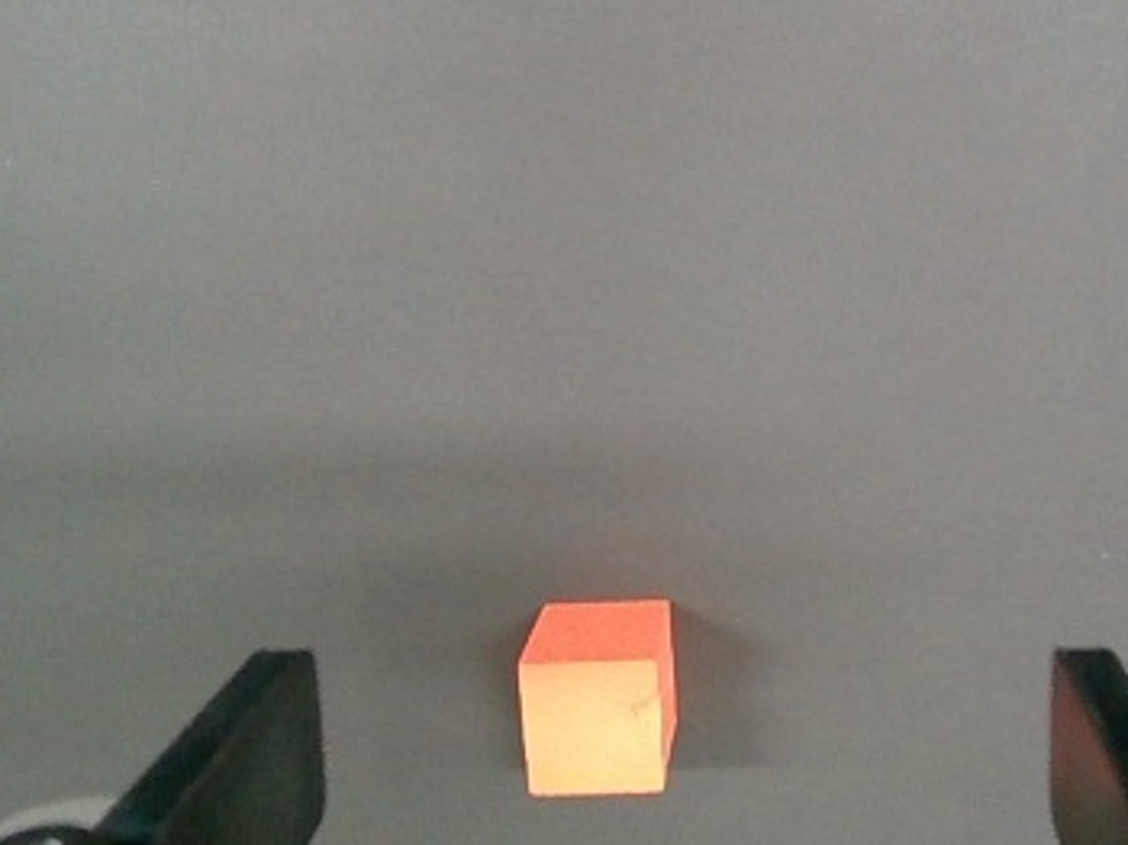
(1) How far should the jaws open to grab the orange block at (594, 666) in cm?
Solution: 6.7 centimeters
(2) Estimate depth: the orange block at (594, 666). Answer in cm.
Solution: 53.9 centimeters
